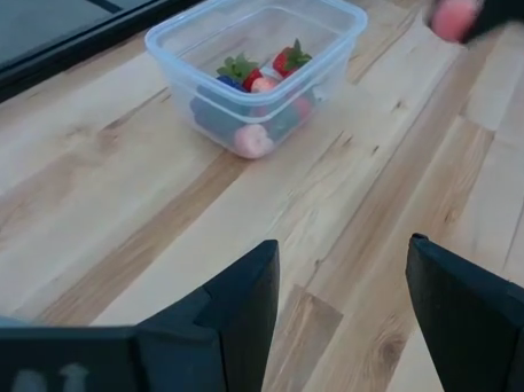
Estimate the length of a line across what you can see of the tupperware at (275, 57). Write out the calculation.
True size: about 18.7 cm
Edges: (176, 107), (365, 13)
Apparent size = sqrt((365 - 176)^2 + (107 - 13)^2) = 211 px
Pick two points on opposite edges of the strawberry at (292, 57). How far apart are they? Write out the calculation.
True size: about 3.3 cm
Edges: (276, 70), (302, 50)
Apparent size = sqrt((302 - 276)^2 + (70 - 50)^2) = 33 px
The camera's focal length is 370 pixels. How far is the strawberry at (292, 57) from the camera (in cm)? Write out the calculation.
Distance = focal length * true size / apparent size = 370 * 3.3 / 33 = 37.0 cm
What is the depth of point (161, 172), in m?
0.306
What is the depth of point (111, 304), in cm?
23.6
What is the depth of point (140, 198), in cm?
28.8
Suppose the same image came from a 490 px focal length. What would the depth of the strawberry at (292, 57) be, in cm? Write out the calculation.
Distance = focal length * true size / apparent size = 490 * 3.3 / 33 = 49.0 cm
